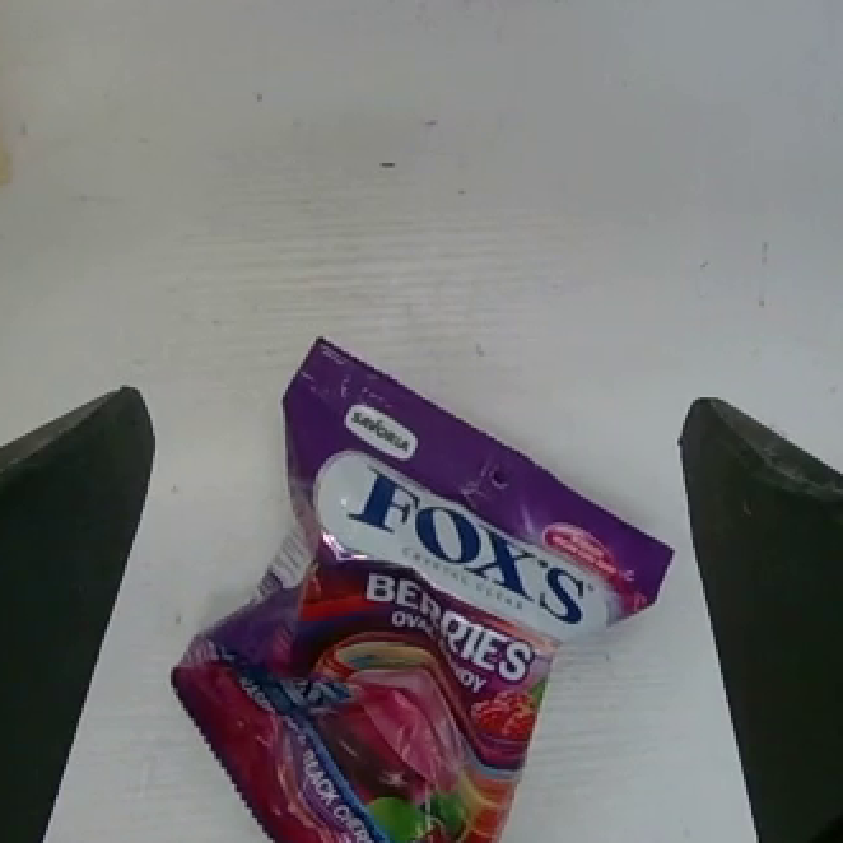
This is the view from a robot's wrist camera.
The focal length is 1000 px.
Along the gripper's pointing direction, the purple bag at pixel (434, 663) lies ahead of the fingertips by 0.023 meters.
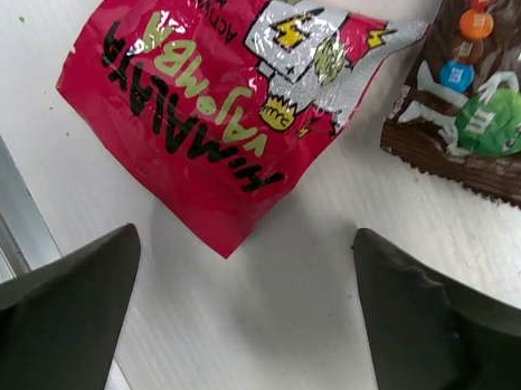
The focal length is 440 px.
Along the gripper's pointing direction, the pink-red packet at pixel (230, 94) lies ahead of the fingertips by 0.023 meters.
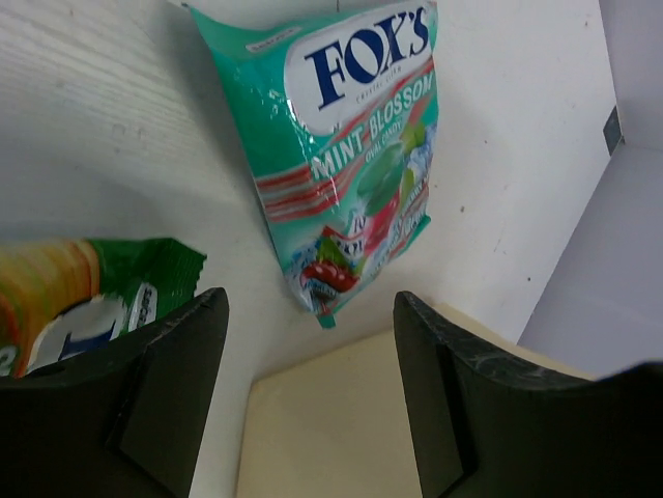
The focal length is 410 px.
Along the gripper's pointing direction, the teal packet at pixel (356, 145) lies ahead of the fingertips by 0.061 meters.
